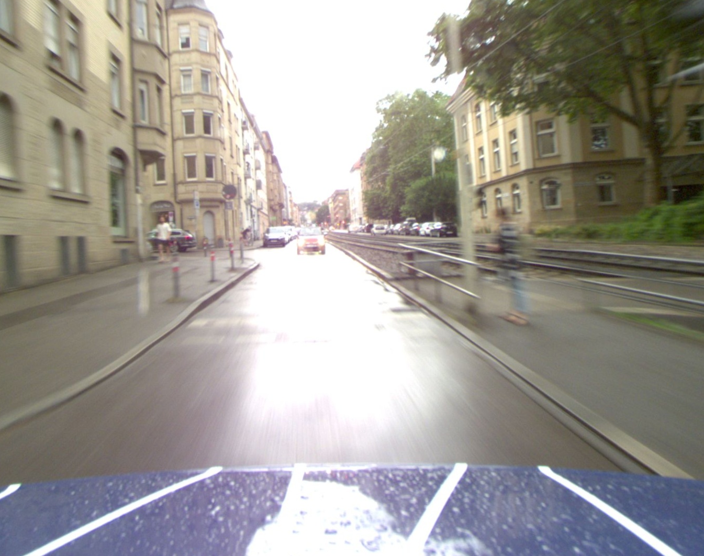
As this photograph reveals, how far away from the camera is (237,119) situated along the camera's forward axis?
45468 mm

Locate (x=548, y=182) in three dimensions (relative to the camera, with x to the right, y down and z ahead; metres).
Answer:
(13.86, -7.02, 35.58)

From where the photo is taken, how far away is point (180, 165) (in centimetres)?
3298

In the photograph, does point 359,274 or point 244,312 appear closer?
point 244,312

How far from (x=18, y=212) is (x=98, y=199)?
4.20 meters

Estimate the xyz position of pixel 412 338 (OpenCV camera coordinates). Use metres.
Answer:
(0.96, 1.01, 8.61)

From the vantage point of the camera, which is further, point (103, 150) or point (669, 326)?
point (103, 150)

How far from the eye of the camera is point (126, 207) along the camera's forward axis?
16665mm

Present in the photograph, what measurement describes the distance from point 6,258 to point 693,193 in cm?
4186

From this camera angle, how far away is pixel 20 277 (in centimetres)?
989

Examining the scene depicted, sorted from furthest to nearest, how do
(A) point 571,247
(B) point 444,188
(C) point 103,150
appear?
(B) point 444,188
(A) point 571,247
(C) point 103,150

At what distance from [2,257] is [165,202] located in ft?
83.3

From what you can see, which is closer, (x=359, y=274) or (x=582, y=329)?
(x=582, y=329)

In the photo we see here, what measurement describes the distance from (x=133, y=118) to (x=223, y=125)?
19307mm

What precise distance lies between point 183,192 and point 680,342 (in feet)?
106

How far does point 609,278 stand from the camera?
619 inches

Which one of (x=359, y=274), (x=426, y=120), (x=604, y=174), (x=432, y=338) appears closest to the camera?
(x=432, y=338)

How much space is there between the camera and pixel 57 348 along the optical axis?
7.58 m

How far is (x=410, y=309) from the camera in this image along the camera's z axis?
10945 mm

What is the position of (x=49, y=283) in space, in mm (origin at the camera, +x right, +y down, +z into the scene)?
(-7531, 147, 11111)

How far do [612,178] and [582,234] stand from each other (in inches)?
362

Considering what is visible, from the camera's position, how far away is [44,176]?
1079cm

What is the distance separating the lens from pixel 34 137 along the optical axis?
10407mm
